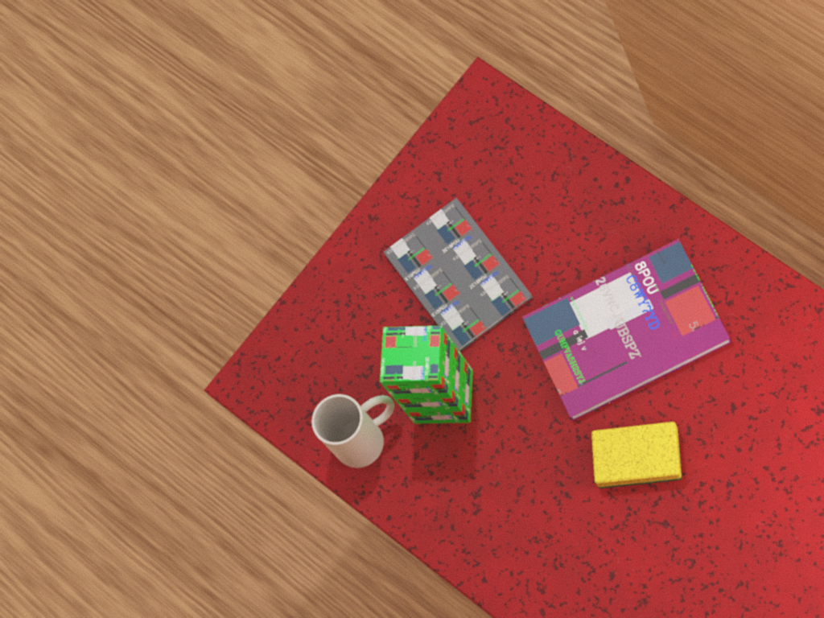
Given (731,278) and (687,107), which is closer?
(731,278)

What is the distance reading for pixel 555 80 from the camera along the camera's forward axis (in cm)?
426.4

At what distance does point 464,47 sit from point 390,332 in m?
1.189

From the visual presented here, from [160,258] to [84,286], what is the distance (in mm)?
137

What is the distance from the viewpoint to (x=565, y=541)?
3.281m

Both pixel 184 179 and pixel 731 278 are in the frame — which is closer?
pixel 731 278

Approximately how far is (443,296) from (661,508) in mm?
411

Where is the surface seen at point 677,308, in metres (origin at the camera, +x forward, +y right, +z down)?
(3.332, 0.340, -0.001)

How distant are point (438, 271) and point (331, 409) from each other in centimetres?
24.5

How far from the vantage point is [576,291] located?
3373 mm

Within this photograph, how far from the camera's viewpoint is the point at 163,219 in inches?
171.43

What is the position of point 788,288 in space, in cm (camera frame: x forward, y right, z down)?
(332.1, 48.0, -2.6)

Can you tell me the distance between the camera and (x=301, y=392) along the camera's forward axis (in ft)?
11.274

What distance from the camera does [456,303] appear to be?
3.412 meters

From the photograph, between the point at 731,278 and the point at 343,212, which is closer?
the point at 731,278

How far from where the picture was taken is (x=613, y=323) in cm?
334.6

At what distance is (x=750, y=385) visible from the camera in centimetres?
329.0
